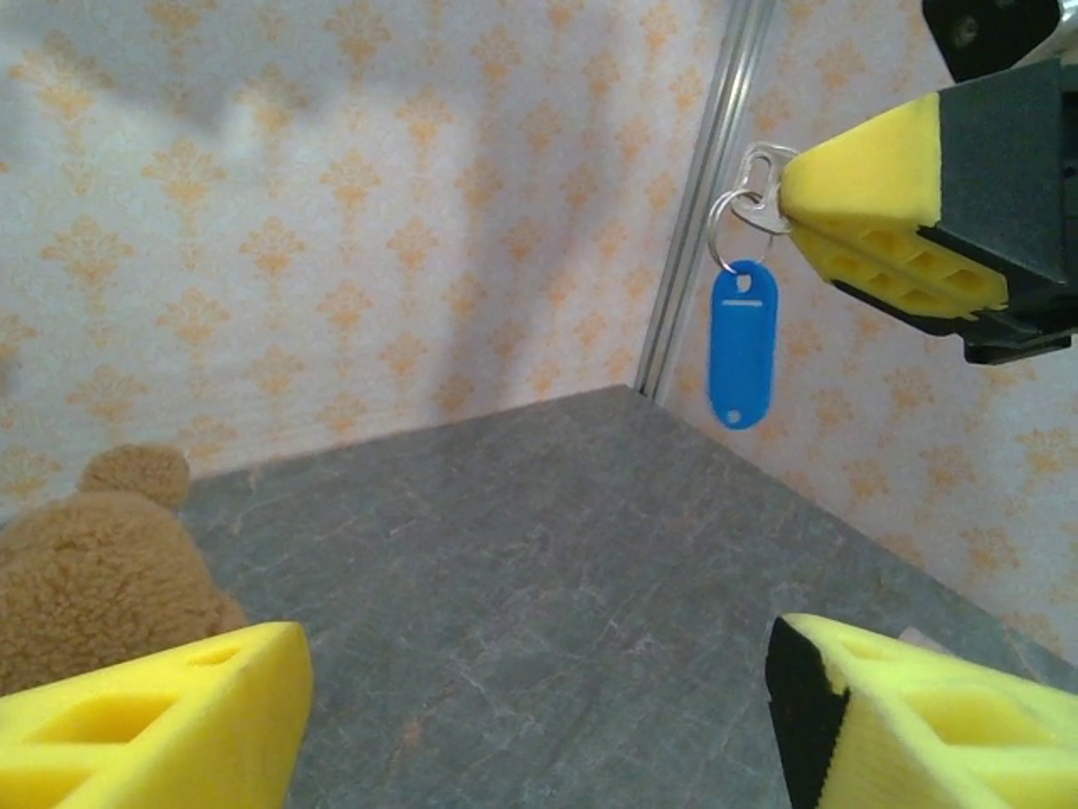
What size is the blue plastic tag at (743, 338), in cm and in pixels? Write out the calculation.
True size ≈ 4.8 cm
Endpoints: (740, 429), (746, 260)
Apparent size = √((746 − 740)² + (429 − 260)²) = 169 px
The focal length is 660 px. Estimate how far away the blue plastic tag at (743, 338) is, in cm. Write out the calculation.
Depth = focal length × true size / apparent size = 660 × 4.8 / 169 = 18.7 cm
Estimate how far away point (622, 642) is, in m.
0.55
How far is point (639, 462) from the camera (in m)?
0.81
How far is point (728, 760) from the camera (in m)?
0.47
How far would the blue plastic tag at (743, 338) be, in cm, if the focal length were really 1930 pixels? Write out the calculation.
Depth = focal length × true size / apparent size = 1930 × 4.8 / 169 = 54.8 cm
